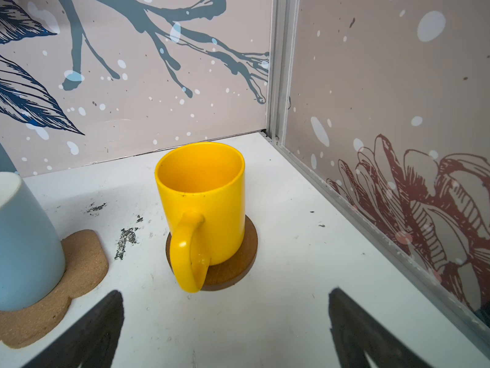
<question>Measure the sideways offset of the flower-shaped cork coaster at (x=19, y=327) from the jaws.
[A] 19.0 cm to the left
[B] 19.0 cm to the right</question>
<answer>[A]</answer>
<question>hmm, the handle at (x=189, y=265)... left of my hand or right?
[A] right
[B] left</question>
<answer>[B]</answer>
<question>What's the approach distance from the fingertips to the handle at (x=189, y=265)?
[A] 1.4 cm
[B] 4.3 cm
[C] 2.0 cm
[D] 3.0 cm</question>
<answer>[B]</answer>
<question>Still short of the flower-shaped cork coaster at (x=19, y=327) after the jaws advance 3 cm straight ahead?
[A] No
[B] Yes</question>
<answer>[B]</answer>
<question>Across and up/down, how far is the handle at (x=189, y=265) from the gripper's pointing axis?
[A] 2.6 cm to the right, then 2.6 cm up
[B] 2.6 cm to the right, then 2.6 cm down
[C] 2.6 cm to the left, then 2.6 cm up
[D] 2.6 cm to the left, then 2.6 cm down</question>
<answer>[D]</answer>
